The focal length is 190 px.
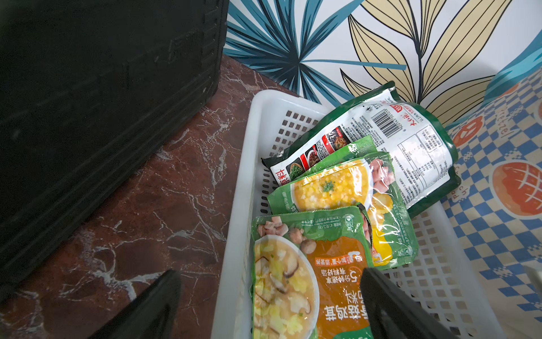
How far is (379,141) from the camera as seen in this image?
24.3cm

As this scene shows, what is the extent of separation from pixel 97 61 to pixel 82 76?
0.013 meters

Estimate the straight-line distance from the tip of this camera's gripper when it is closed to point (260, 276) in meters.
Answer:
0.127

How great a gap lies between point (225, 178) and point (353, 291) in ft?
0.654

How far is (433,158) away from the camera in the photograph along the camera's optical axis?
0.224 metres

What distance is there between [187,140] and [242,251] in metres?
0.209

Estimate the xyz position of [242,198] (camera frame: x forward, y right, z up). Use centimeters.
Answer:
(15.5, -2.3, -2.2)

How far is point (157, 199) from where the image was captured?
0.233 m

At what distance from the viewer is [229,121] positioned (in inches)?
13.32

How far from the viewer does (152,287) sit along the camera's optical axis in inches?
3.06

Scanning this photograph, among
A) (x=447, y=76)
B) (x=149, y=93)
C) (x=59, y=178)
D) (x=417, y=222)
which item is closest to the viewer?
(x=59, y=178)

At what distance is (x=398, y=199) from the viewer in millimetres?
224

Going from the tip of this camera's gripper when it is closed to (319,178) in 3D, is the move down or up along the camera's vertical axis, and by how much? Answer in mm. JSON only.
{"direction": "up", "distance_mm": 38}

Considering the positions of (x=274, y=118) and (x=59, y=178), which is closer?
(x=59, y=178)

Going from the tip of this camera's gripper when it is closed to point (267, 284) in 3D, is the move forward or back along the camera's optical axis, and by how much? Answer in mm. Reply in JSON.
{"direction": "forward", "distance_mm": 104}

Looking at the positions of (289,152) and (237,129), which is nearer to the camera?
(289,152)

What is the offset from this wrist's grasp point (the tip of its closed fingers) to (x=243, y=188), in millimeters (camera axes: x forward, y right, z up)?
(65, -23, 35)

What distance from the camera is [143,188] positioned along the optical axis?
233 mm

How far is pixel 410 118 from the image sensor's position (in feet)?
0.760

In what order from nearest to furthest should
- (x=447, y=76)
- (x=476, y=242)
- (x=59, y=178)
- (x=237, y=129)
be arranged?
(x=59, y=178)
(x=476, y=242)
(x=237, y=129)
(x=447, y=76)

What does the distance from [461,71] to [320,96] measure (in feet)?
0.904

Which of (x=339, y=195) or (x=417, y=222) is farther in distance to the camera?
(x=417, y=222)

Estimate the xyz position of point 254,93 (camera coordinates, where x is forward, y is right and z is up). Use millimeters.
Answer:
(405, -34, 150)

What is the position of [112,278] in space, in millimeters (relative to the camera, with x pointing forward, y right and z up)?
(183, -153, -99)

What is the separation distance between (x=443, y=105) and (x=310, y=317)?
0.507 metres

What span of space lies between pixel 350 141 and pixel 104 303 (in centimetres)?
31.8

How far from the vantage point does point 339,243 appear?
0.194 metres
